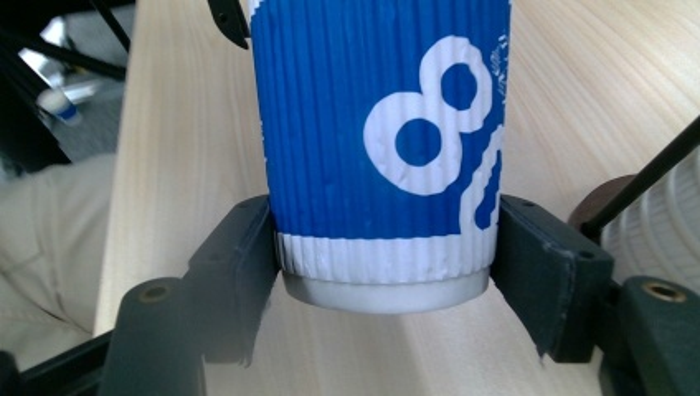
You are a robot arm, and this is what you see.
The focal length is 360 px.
Give the 3D distance separating the blue ribbed paper cup at pixel (383, 134) and the surface at (61, 68).
=> 1743 mm
Calculate the distance from the surface at (406, 195) to the surface at (634, 152).
=> 212 mm
Is the blue ribbed paper cup at pixel (383, 134) more than 50 mm from where the picture was taken?
=> yes
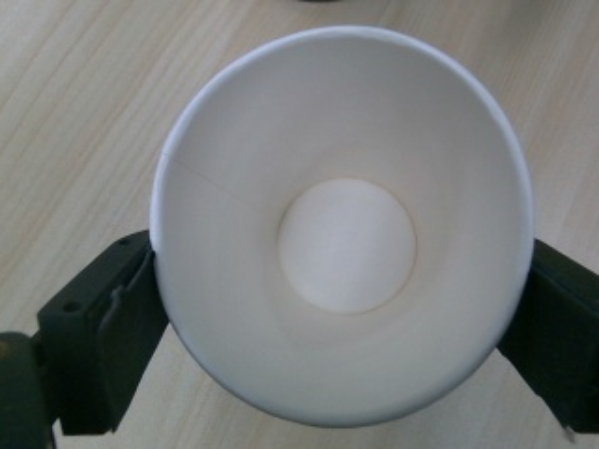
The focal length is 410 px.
Give the 3D distance separating the single blue-and-white paper cup at pixel (343, 225) and the surface at (201, 232).
=> 39 mm
Calculate the distance from the surface at (347, 101) to the surface at (309, 96).
=> 8 mm
Is the single blue-and-white paper cup at pixel (343, 225) more than 59 mm from where the picture was taken?
=> yes
